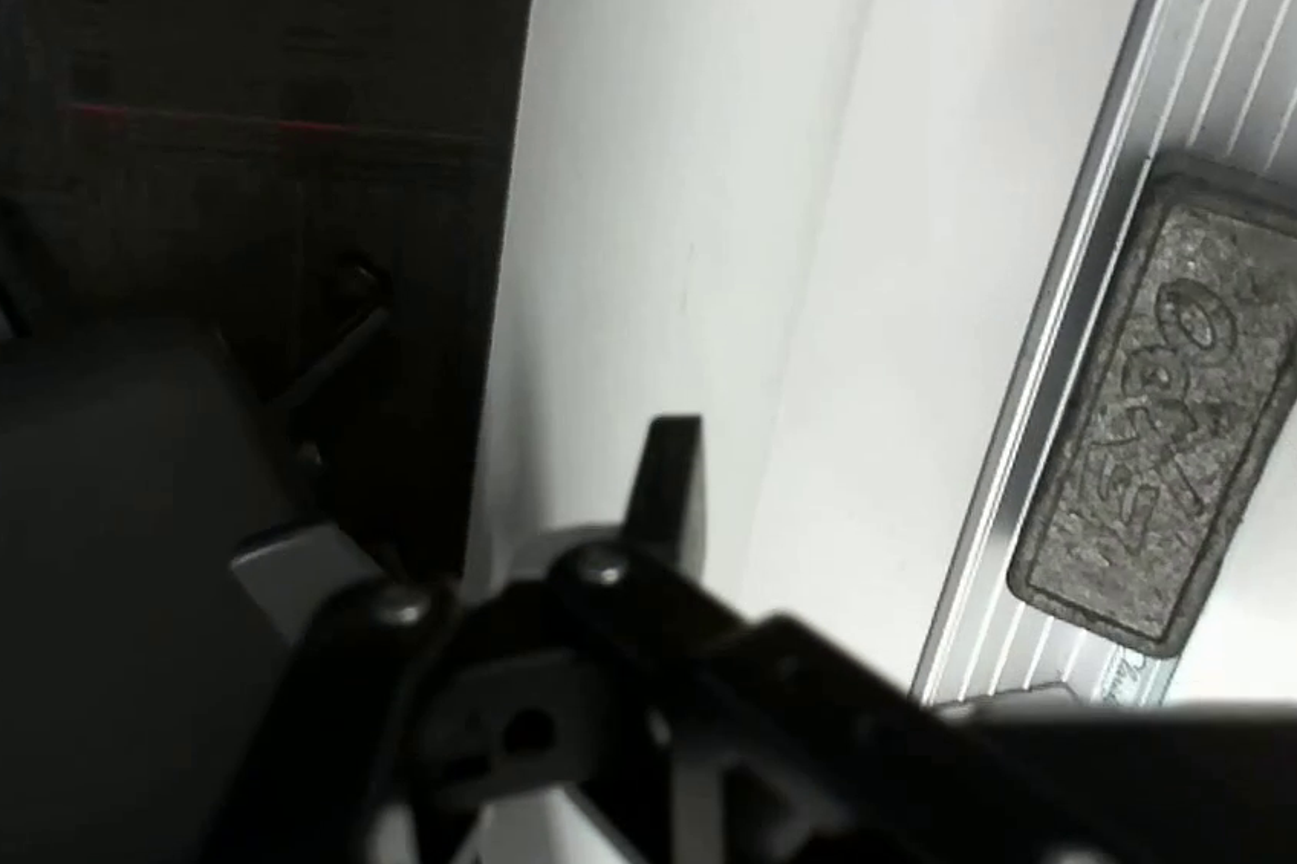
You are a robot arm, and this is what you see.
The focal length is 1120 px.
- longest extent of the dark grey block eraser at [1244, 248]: 12.2 centimeters
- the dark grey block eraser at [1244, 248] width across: 4.7 centimeters
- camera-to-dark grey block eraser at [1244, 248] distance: 25.6 centimeters
